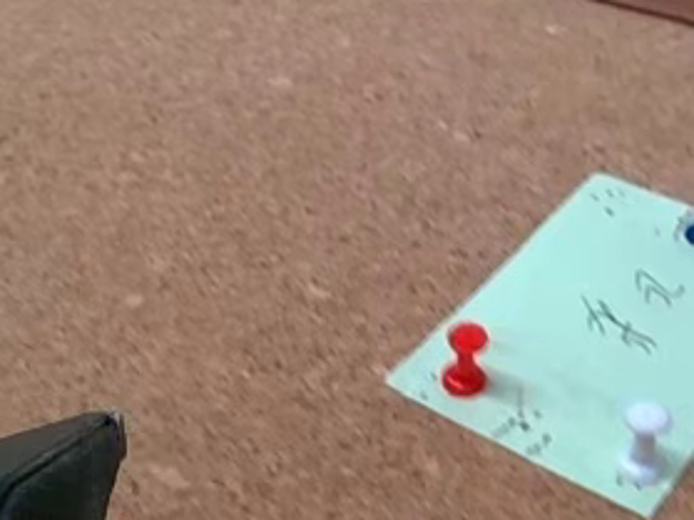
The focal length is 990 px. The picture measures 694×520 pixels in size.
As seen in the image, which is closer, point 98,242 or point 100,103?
point 98,242

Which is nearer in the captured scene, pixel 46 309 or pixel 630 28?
pixel 46 309

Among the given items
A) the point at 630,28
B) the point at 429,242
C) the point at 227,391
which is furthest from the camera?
the point at 630,28

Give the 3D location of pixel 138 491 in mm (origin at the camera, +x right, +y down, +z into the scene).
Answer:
(-33, 37, 154)

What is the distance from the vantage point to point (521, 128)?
0.749 feet

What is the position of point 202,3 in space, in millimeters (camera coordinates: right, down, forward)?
(-42, -74, 295)

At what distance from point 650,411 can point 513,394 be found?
0.027 meters

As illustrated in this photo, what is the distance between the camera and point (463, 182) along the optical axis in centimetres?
21.3

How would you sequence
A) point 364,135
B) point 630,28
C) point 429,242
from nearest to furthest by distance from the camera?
point 429,242 → point 364,135 → point 630,28

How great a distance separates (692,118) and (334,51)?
0.093 meters

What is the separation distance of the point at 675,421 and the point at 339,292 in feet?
0.217

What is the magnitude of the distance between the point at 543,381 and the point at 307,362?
4.1 centimetres

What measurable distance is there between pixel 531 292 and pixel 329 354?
0.132ft

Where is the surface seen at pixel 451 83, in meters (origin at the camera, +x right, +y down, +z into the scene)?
(0.026, -0.043, 0.247)

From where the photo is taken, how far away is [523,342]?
0.174 m

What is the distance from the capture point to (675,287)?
0.181m

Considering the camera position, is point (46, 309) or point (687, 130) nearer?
point (46, 309)

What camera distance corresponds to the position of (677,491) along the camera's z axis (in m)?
0.146

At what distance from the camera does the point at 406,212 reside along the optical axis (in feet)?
0.677

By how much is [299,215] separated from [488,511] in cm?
8.4

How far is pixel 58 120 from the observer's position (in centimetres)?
24.8

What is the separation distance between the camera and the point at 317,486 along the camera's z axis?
0.497 feet

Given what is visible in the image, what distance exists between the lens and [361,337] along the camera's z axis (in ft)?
0.582
